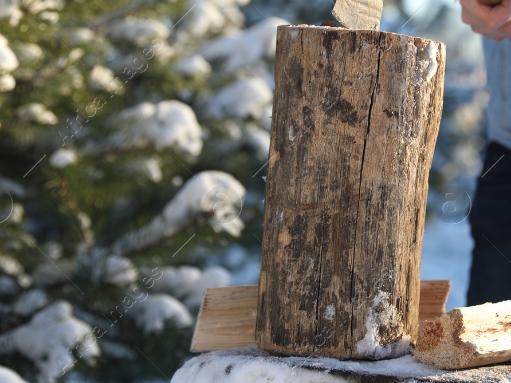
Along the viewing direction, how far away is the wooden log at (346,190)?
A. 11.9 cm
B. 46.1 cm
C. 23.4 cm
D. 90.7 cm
D
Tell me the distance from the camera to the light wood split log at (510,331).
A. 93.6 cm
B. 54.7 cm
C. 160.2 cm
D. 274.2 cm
A
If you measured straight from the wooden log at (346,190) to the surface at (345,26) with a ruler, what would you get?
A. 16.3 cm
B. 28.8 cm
A
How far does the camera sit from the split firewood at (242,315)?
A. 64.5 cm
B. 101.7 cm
B
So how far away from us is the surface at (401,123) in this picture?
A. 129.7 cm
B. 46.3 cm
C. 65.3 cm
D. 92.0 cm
D
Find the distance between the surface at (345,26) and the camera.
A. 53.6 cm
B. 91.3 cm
B
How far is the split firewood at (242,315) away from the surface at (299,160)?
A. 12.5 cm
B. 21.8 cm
B
